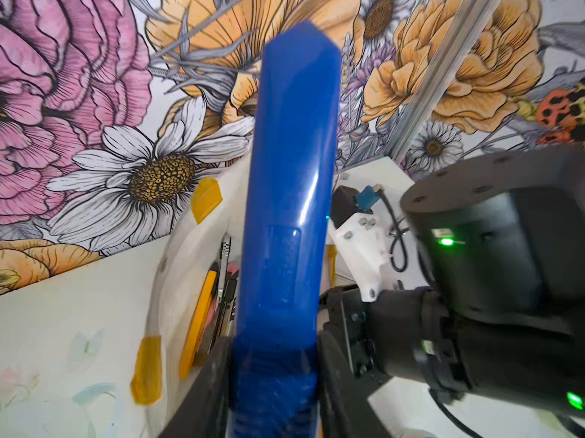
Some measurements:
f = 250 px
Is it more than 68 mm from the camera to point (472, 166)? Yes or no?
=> Yes.
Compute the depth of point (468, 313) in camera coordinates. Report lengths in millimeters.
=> Approximately 142 mm.
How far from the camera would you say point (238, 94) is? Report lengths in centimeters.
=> Somewhere near 33.7 cm.
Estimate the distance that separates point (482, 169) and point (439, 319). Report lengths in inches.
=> approx 3.4 in
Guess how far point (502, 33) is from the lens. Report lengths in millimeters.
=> 448 mm from the camera.
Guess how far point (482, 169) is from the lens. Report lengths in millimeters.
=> It's roughly 132 mm from the lens.
